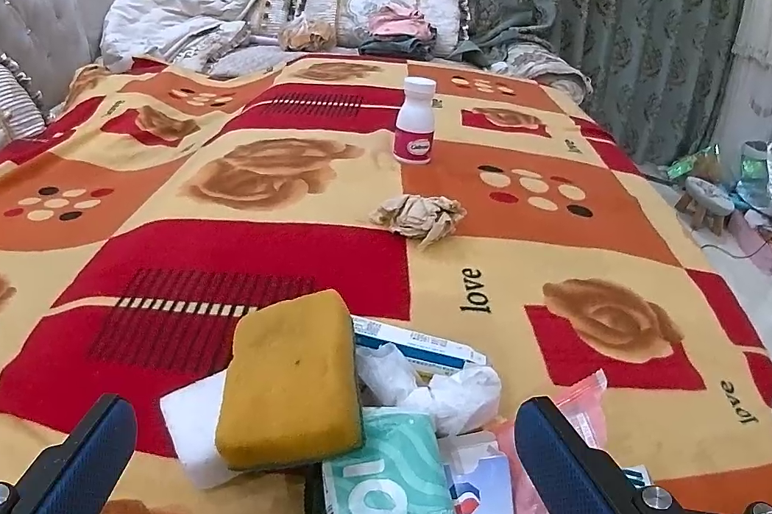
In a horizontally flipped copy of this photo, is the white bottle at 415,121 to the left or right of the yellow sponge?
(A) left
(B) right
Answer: A
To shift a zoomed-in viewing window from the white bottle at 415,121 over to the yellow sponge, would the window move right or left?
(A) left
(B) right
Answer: A
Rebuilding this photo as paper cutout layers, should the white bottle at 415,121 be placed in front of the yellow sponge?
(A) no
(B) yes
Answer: A
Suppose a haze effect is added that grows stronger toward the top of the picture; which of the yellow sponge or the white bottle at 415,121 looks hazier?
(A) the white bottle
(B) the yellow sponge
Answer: A
